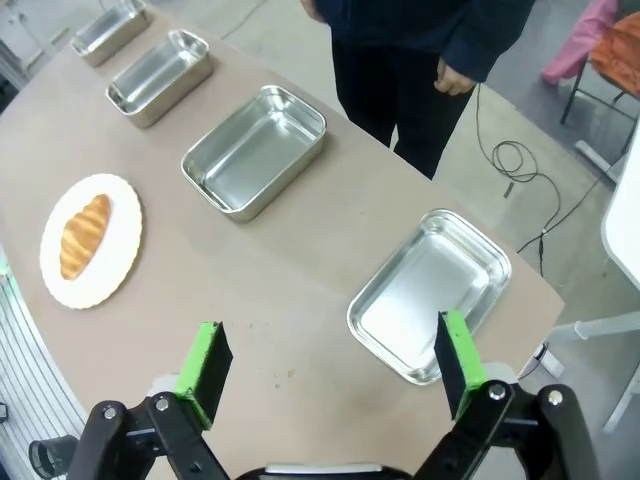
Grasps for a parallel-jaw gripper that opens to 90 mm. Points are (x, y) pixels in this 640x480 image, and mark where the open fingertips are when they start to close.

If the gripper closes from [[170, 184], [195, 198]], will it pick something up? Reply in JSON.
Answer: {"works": false, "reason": "slips"}

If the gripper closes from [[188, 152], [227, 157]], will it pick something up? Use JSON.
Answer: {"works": true}

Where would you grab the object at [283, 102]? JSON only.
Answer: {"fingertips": [[262, 183], [280, 211]]}

